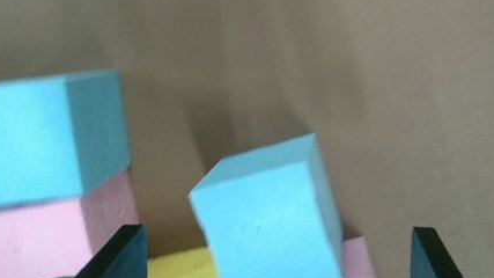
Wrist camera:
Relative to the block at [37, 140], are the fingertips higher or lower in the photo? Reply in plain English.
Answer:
The fingertips are lower in the photo.
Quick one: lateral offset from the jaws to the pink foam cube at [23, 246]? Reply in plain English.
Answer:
Centering the tool tip on the pink foam cube at [23, 246] calls for a sideways translation of 12.9 cm to the left.
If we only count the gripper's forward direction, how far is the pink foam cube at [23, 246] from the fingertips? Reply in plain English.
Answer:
The along-axis distance from the fingertips to the pink foam cube at [23, 246] works out to 5.3 cm.
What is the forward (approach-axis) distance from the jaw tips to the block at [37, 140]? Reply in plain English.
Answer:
Looking down the gripper's axis, the fingertips are behind the block at [37, 140] by 5.2 cm.
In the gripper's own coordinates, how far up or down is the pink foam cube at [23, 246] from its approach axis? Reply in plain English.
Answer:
For the arm to point straight at the pink foam cube at [23, 246], its up/down shift in the gripper's own frame is 2.3 cm down.
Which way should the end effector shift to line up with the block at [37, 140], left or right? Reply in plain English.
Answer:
To reach the block at [37, 140], the hand has to go left.
